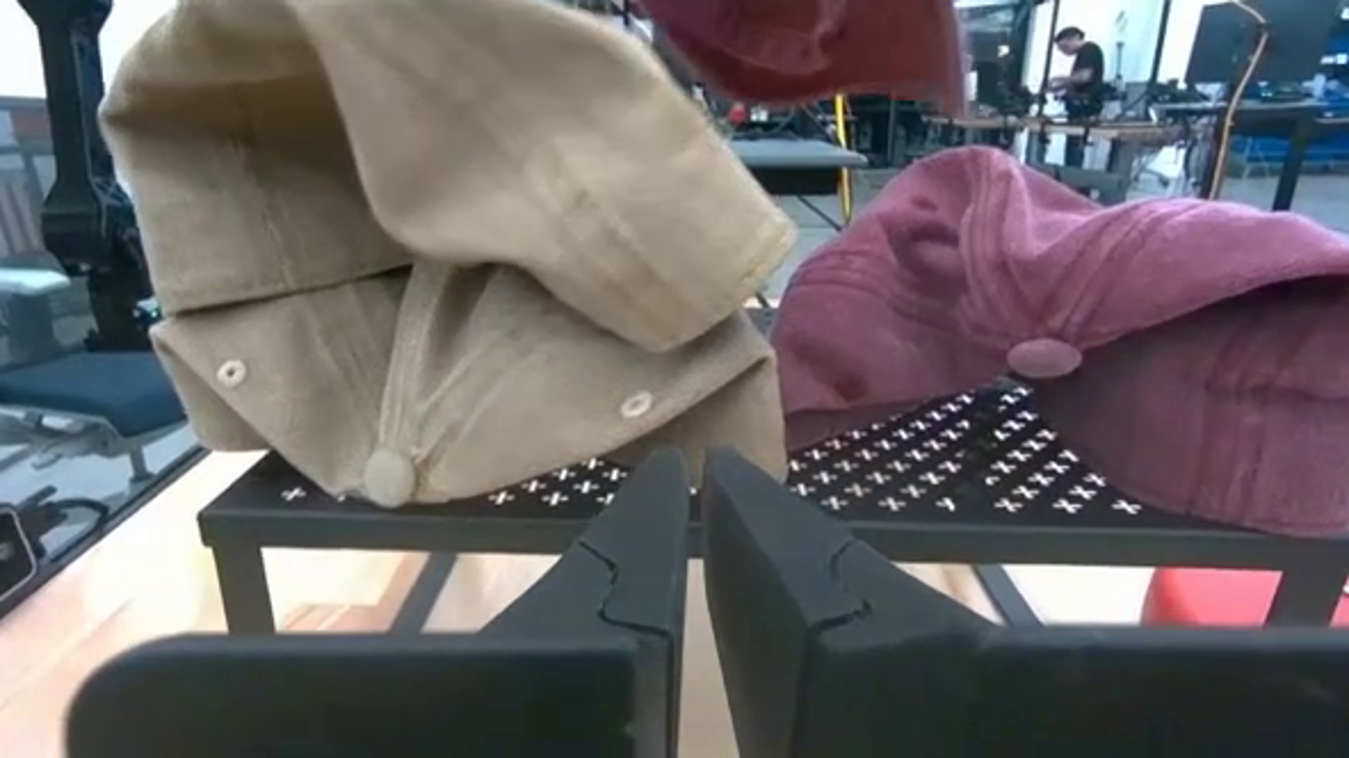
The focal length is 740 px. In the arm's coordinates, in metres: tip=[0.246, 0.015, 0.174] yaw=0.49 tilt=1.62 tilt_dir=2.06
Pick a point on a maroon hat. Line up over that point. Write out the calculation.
Maroon hat: at (1101, 300)
Where the gripper would land: below the picture
Gap right in the picture ~ 0.124 m
Gap up in the picture ~ 0.106 m
Picture right, in the arm's axes = (cos(yaw), sin(yaw)) = (cos(0.49), sin(0.49)) = (0.882, 0.471)
Picture up, in the arm's axes = (-sin(yaw), cos(yaw)) = (-0.471, 0.882)
Move = gap right * picture right + gap up * picture up = 0.124 * (0.882, 0.471) + 0.106 * (-0.471, 0.882) = (0.059, 0.152) m
Target = tip + move = (0.246, 0.015) + (0.059, 0.152) = (0.305, 0.167) m
Distance to move = sqrt(0.059**2 + 0.152**2) = 0.163 m
Lined up before moving (within 0.02 m)? 0.163 >= 0.02, so no
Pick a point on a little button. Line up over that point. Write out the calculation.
Little button: at (1046, 357)
Where the gripper would land: below the picture
Gap right in the picture ~ 0.118 m
Gap up in the picture ~ 0.119 m
Picture right, in the arm's axes = (cos(yaw), sin(yaw)) = (cos(0.49), sin(0.49)) = (0.882, 0.471)
Picture up, in the arm's axes = (-sin(yaw), cos(yaw)) = (-0.471, 0.882)
Move = gap right * picture right + gap up * picture up = 0.118 * (0.882, 0.471) + 0.119 * (-0.471, 0.882) = (0.048, 0.161) m
Target = tip + move = (0.246, 0.015) + (0.048, 0.161) = (0.294, 0.176) m
Distance to move = sqrt(0.048**2 + 0.161**2) = 0.168 m
Lined up before moving (within 0.02 m)? 0.168 >= 0.02, so no
